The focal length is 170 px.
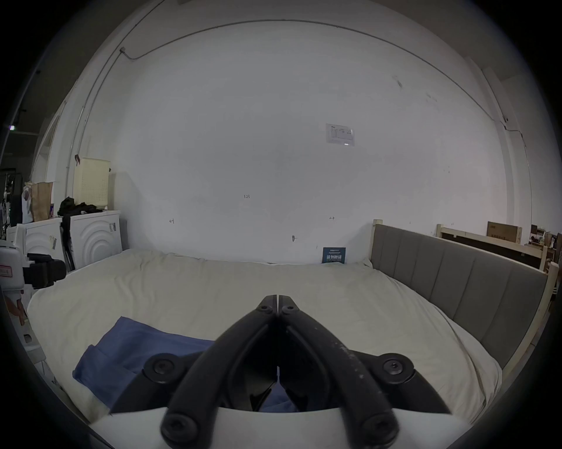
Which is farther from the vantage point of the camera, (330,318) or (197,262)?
(197,262)

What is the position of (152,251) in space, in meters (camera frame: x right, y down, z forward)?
(-1.050, 0.215, 1.089)

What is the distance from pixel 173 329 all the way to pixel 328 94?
5.594 feet

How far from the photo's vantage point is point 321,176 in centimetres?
112.5

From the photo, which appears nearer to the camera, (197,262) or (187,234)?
(197,262)

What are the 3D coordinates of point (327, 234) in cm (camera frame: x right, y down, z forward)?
(33.2, 6.5, 117.0)

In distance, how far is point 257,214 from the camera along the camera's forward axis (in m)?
1.157

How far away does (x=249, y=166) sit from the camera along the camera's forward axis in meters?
1.121

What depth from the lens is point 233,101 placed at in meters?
1.054

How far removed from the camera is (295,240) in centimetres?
117.5

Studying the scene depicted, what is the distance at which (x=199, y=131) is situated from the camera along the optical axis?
108.4 centimetres

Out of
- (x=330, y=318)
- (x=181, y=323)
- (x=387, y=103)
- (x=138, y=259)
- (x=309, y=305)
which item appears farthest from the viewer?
(x=387, y=103)

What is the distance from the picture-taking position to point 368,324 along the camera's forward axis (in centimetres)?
46.5

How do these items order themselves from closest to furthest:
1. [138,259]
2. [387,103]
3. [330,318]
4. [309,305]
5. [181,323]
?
1. [181,323]
2. [330,318]
3. [309,305]
4. [138,259]
5. [387,103]

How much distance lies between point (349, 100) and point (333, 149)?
1.655 ft

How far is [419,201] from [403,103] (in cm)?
96.7

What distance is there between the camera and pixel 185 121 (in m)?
1.070

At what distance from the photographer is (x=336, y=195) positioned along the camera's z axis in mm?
1140

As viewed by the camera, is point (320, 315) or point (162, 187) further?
point (162, 187)

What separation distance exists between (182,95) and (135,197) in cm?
104.8

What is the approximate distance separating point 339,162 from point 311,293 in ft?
2.994

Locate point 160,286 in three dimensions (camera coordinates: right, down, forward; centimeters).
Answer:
(-58.1, 29.8, 62.6)

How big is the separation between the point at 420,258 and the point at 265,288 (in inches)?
29.58
